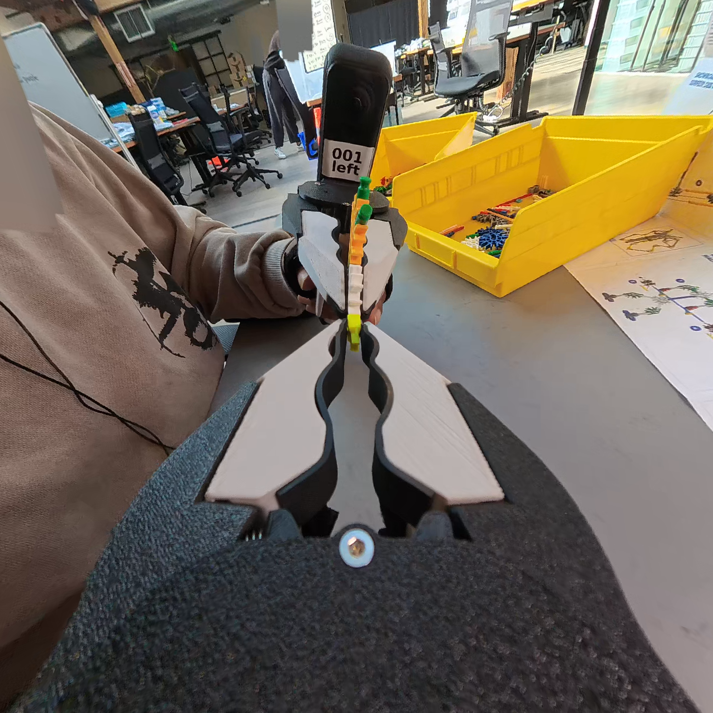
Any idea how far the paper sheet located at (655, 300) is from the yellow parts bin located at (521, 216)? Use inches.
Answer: 6.4 inches
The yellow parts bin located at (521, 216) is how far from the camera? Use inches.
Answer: 10.4 inches
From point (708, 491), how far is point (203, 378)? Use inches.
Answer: 15.9 inches
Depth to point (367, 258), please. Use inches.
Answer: 7.0 inches
